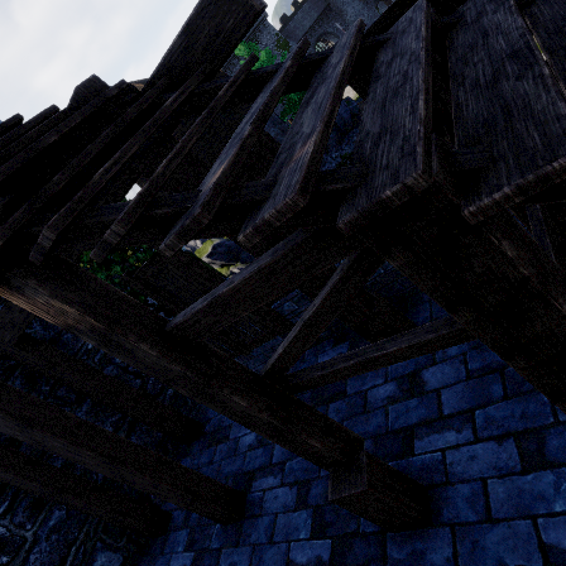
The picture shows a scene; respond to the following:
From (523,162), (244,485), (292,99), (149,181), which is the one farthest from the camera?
(292,99)

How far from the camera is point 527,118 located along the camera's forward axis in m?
1.15

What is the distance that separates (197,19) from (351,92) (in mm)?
51336

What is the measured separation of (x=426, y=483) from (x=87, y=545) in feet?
17.7

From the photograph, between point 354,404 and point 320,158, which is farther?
point 354,404

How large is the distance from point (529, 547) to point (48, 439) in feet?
14.0

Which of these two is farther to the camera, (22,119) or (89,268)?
(89,268)

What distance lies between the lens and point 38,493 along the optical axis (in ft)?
19.5

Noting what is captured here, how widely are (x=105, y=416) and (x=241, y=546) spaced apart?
11.2 ft

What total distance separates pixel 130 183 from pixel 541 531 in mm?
4254

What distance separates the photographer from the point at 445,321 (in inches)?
83.8

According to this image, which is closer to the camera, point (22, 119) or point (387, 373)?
point (22, 119)

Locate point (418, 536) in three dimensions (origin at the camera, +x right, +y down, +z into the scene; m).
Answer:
(1.08, 1.97, 3.35)

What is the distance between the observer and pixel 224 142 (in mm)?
21832

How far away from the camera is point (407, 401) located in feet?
13.6

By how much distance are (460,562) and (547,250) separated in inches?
95.2

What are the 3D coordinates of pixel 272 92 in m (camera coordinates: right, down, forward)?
(-0.05, -0.99, 2.00)

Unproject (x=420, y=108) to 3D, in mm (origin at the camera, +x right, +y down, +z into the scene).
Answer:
(474, -607, 1322)

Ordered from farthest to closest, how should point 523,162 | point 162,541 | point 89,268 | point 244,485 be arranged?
point 89,268 > point 162,541 > point 244,485 > point 523,162

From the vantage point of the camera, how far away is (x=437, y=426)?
375 centimetres

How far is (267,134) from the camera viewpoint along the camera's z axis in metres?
3.79

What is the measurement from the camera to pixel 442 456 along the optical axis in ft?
11.7

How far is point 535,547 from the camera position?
2.70 metres
